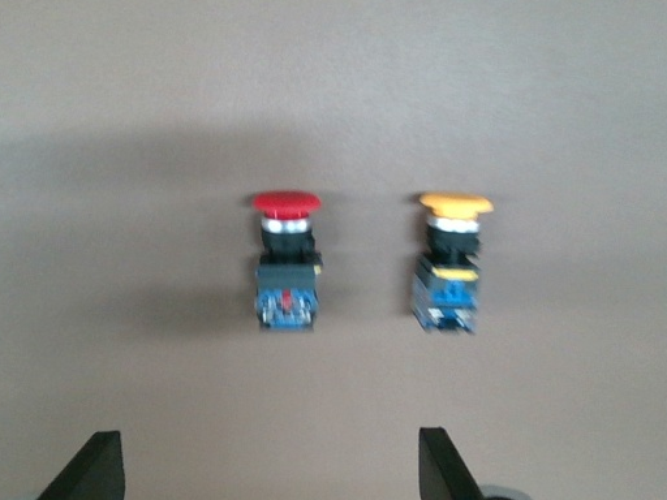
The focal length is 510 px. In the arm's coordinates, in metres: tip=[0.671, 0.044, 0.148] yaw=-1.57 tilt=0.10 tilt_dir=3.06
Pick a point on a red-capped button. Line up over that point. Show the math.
Red-capped button: pixel (285, 259)
Where the gripper would land: (284, 308)
Offset right in the picture ≈ 0.001 m
Offset up in the picture ≈ 0.028 m
Picture right, in the arm's axes = (cos(yaw), sin(yaw)) = (cos(-1.57), sin(-1.57)) = (0.001, -1.000)
Picture up, in the arm's axes = (-sin(yaw), cos(yaw)) = (1.000, 0.001)
Move = offset right · picture right + offset up · picture up = 0.001 · (0.001, -1.000) + 0.028 · (1.000, 0.001) = (0.028, -0.001) m
New position = tip + move = (0.671, 0.044) + (0.028, -0.001) = (0.699, 0.043) m
Length of the move = √(0.028² + (-0.001)²) = 0.028 m
Lined up to begin with (within 0.02 m)? 0.028 ≥ 0.02, so no
